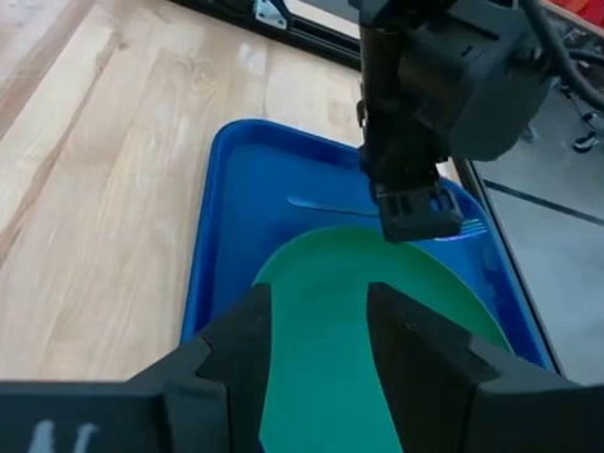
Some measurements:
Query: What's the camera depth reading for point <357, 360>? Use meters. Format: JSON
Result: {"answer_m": 0.344}
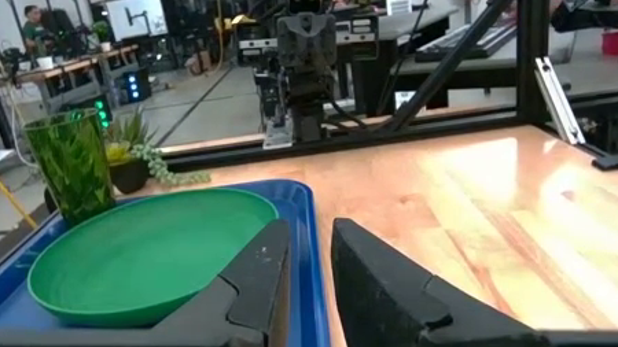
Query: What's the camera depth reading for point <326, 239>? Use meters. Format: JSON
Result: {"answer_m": 0.483}
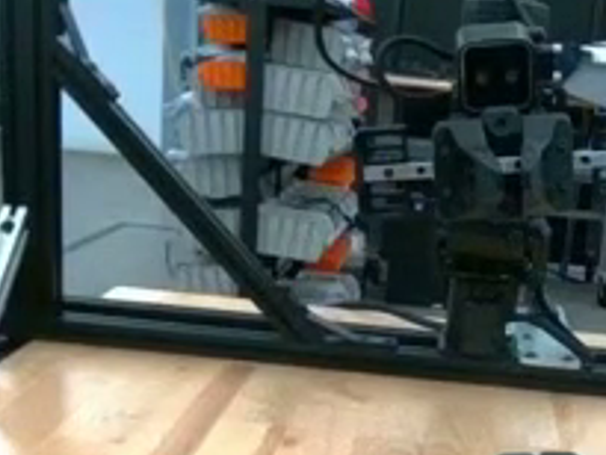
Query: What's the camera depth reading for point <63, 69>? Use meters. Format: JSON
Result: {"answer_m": 0.762}
